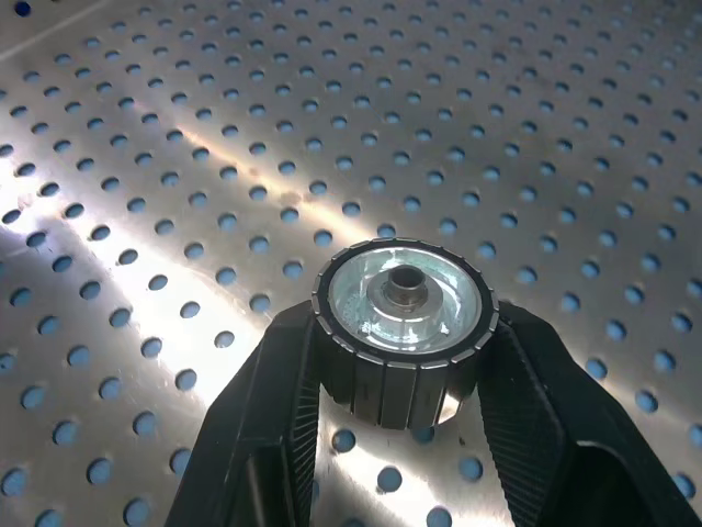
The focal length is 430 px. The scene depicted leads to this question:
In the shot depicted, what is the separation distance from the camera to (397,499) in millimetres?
123

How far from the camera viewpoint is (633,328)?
150 mm

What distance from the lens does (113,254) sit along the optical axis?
0.543ft

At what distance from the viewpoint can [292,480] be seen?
0.209 ft

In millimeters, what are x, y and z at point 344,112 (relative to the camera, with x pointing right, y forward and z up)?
(1, 204, 70)

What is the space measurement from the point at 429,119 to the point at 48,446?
19.2 cm

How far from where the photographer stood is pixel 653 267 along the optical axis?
0.162m

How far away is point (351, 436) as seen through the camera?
130mm

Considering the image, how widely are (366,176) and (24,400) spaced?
0.146 meters

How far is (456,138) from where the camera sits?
19.6 centimetres

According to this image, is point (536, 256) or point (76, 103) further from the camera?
point (76, 103)

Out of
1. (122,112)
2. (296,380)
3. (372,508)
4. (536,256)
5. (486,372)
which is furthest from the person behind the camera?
(122,112)

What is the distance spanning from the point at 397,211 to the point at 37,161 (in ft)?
0.518

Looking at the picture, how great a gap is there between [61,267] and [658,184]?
0.802 ft

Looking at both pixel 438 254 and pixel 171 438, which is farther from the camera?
pixel 171 438

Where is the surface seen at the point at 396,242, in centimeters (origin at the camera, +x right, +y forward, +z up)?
(1.3, 10.1, 0.4)

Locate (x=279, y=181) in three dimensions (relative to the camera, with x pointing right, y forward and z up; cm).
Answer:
(-2.6, 18.3, 3.3)

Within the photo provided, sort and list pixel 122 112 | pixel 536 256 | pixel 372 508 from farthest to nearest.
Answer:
1. pixel 122 112
2. pixel 536 256
3. pixel 372 508

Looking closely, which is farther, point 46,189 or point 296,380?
point 46,189

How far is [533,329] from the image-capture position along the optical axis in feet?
0.262

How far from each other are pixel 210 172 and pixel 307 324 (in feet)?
0.402

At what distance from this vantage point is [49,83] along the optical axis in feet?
0.705

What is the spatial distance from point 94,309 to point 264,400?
0.117 metres
